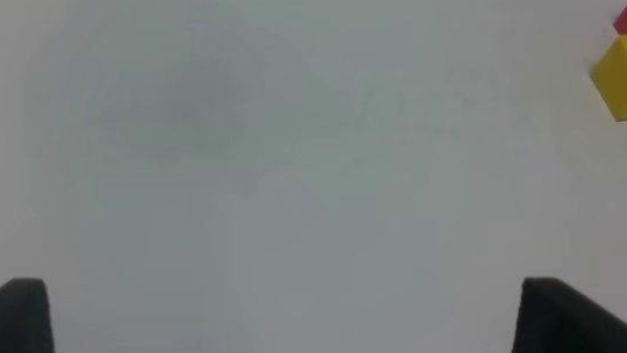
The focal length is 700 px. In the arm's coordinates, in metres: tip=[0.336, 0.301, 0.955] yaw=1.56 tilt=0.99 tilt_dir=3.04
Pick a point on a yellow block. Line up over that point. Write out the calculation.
Yellow block: pixel (614, 77)
Where the gripper would land: below the picture
Error right in the picture: about 0.237 m
Error up in the picture: about 0.224 m
Picture right, in the arm's axes = (cos(yaw), sin(yaw)) = (cos(1.56), sin(1.56)) = (0.011, 1.000)
Picture up, in the arm's axes = (-sin(yaw), cos(yaw)) = (-1.000, 0.011)
Move = error right * picture right + error up * picture up = 0.237 * (0.011, 1.000) + 0.224 * (-1.000, 0.011) = (-0.221, 0.239) m
Goal = tip + move = (0.336, 0.301) + (-0.221, 0.239) = (0.115, 0.540) m
Distance to move = sqrt((-0.221)^2 + 0.239^2) = 0.326 m
Lined up before the move (within 0.02 m)? 0.326 >= 0.02, so no
